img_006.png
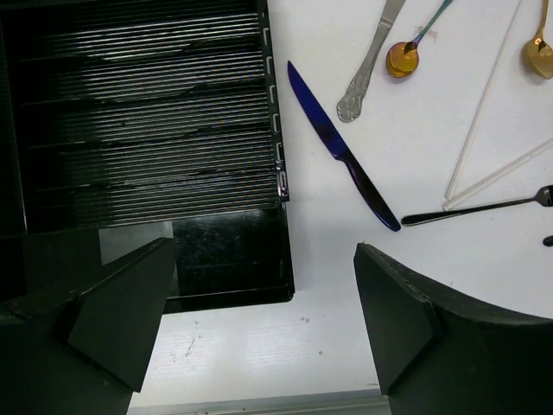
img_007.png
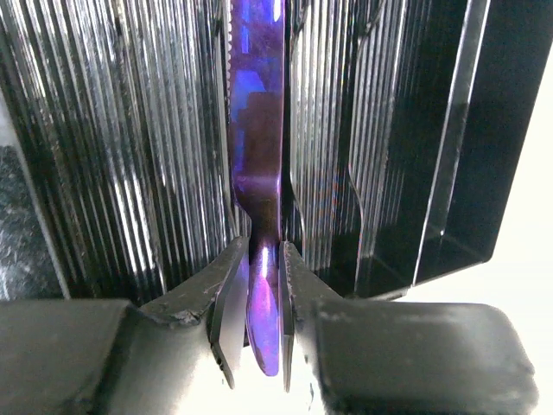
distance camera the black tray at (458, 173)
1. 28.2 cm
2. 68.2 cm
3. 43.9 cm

1. 28.2 cm

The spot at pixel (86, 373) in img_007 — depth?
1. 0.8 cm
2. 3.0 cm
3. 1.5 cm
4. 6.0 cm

2. 3.0 cm

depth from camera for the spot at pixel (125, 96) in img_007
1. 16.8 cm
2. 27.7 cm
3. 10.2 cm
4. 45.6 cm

1. 16.8 cm

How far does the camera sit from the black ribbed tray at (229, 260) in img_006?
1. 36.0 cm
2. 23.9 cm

1. 36.0 cm

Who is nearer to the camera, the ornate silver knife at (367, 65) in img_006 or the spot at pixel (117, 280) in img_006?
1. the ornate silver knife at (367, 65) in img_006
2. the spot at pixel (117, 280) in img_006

2. the spot at pixel (117, 280) in img_006

